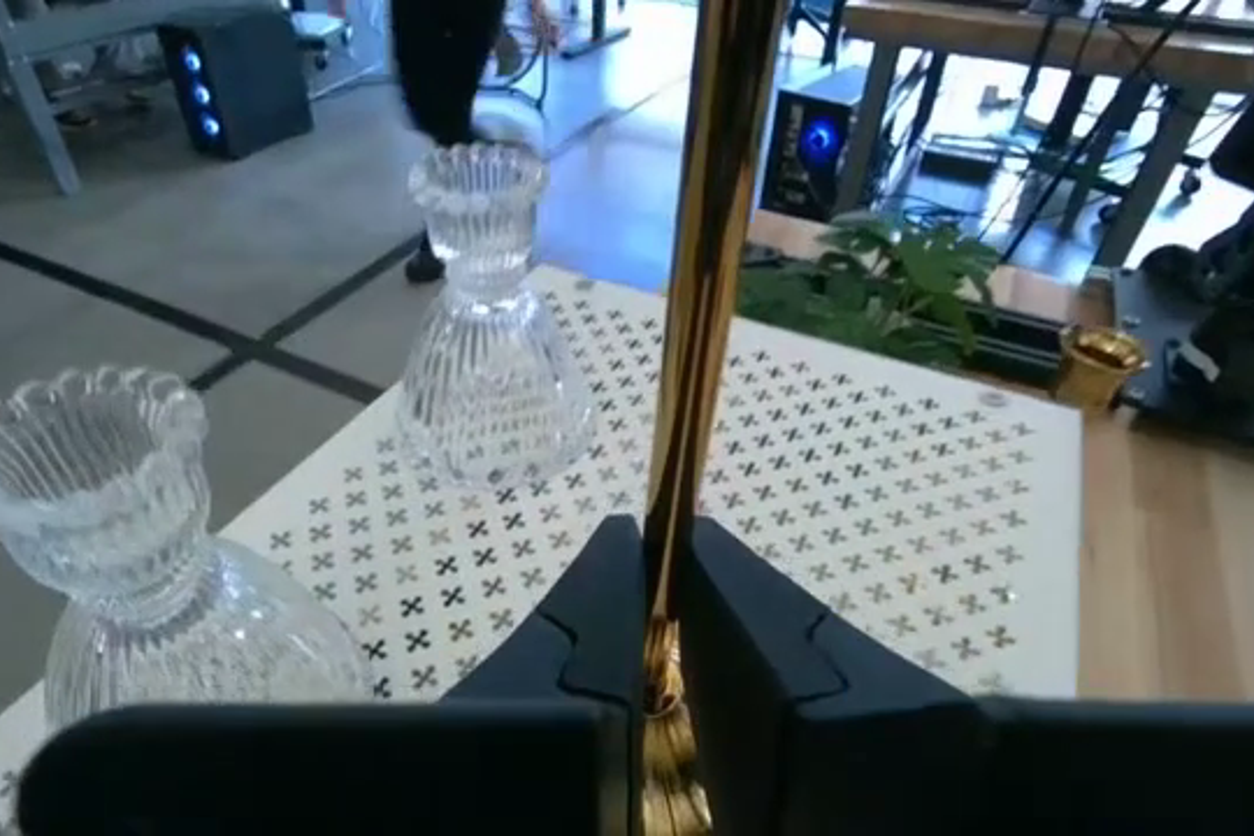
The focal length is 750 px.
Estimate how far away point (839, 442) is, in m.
0.264
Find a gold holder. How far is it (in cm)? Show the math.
Pixel: (1101, 349)
Edge pixels: (1095, 408), (1105, 328)
Size in the image = √((1105 − 1095)² + (408 − 328)²) = 81 px
Physical size ≈ 3.4 cm
Depth = focal length × physical size ÷ size in the image = 750 × 3.4 ÷ 81 = 31.5 cm
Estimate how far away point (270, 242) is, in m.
2.473
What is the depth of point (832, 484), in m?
0.247
